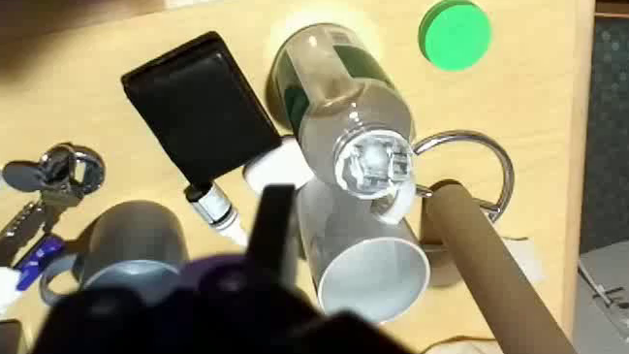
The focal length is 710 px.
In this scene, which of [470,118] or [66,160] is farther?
[470,118]

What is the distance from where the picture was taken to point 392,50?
588mm

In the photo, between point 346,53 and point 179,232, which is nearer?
point 346,53

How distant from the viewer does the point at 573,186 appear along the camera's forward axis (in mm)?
718

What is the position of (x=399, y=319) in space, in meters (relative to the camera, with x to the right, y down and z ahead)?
(0.092, 0.151, 0.763)

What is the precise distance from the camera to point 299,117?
499 millimetres

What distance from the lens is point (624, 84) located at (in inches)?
37.81

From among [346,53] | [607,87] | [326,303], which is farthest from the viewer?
[607,87]

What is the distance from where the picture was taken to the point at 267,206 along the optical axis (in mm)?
145

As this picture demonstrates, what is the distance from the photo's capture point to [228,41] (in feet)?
1.818

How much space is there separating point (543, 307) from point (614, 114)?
0.571 m

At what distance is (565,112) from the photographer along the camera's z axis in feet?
2.177

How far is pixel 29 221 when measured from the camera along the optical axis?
59.1 cm

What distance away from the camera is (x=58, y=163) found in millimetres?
560

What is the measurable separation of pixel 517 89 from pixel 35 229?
431 millimetres

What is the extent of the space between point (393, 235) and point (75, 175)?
0.844ft

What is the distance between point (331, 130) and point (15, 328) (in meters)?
0.369

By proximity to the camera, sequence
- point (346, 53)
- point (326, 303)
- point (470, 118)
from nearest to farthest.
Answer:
point (346, 53), point (326, 303), point (470, 118)

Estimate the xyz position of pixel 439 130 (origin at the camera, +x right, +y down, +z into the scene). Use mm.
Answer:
(115, -43, 644)

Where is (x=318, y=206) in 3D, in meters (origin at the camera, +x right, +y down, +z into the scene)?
(0.004, 0.024, 0.601)

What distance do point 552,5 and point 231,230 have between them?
1.130ft

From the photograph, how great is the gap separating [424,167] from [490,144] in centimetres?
6.5

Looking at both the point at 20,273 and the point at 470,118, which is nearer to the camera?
the point at 20,273
